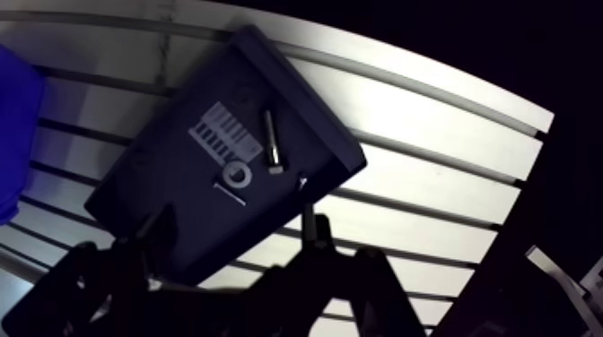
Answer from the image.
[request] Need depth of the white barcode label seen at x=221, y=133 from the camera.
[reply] Approximately 25.4 cm
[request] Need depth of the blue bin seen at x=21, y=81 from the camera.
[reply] Approximately 20.7 cm
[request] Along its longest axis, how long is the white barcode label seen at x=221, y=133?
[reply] Approximately 5.0 cm
